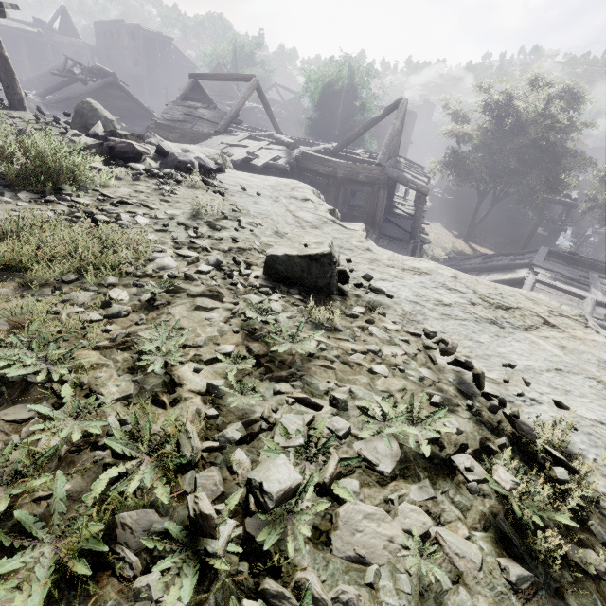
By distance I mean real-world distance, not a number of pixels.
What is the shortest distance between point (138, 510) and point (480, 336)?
2.79 m

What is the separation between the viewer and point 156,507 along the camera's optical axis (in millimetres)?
1095

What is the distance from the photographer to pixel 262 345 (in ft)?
6.41

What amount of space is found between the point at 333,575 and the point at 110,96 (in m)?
30.6

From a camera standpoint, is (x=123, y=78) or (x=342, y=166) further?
(x=123, y=78)

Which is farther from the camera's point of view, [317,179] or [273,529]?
[317,179]

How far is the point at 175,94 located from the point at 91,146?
55.4 meters

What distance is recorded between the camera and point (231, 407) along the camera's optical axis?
1504 millimetres

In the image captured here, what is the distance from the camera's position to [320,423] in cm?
144

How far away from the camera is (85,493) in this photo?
110 cm

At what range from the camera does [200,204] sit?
3.88m

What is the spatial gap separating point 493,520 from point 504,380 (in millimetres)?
1114

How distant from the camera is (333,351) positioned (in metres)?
2.06

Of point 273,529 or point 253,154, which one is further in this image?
point 253,154

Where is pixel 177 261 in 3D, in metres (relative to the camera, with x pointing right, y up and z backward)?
(-1.10, 0.36, -2.66)

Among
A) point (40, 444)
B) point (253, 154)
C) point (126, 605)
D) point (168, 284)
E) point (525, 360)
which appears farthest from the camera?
point (253, 154)

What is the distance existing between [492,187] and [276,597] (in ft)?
102

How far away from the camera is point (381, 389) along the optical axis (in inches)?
73.7

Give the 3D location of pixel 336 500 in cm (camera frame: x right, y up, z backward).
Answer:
(13, -79, -121)

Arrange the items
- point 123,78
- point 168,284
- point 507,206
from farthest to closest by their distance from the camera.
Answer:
point 123,78 > point 507,206 > point 168,284

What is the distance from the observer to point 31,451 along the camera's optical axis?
1189 mm

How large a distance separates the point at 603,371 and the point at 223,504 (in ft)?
10.2

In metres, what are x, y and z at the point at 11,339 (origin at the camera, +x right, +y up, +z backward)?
(-1.47, -0.18, -1.53)
